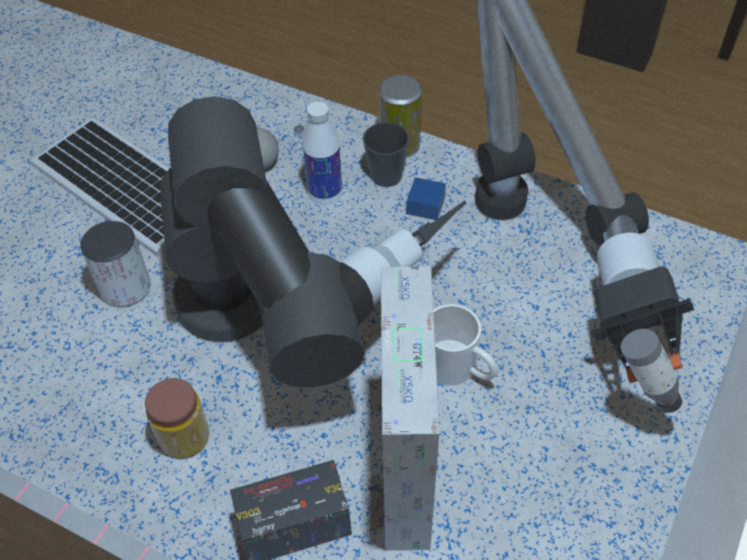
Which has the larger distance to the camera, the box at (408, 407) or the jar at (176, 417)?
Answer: the jar
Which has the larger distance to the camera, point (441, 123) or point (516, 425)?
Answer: point (441, 123)
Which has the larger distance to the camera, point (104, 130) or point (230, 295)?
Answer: point (104, 130)
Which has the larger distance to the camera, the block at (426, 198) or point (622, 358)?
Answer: the block at (426, 198)
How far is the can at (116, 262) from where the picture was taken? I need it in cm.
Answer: approx. 125 cm
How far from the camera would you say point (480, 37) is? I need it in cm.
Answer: approx. 126 cm
